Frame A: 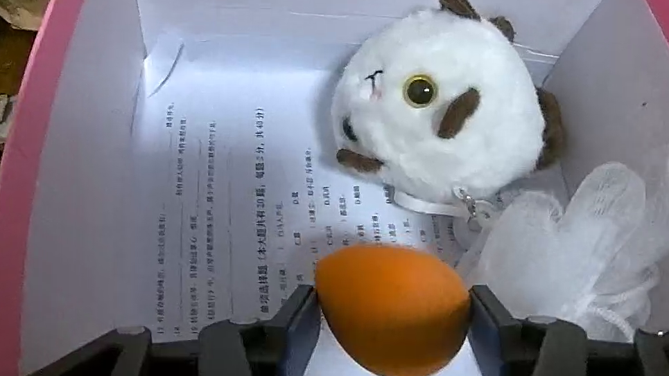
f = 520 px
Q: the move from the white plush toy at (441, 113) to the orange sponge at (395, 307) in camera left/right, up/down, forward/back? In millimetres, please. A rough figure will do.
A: 16 to the left, 55 down, 34 back
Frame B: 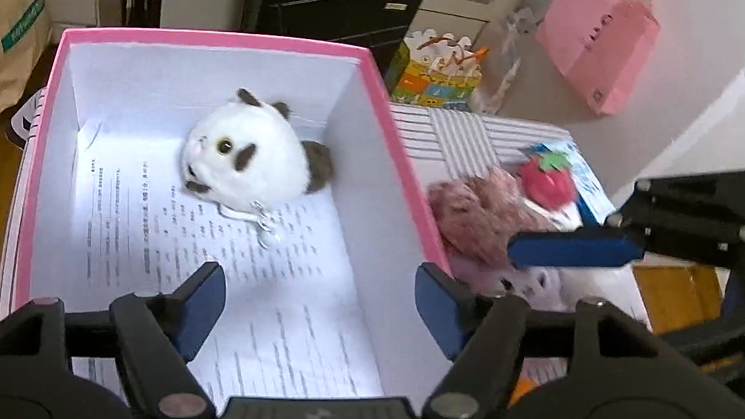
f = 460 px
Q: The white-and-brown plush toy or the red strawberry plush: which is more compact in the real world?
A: red strawberry plush
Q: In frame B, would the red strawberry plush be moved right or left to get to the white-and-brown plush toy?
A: left
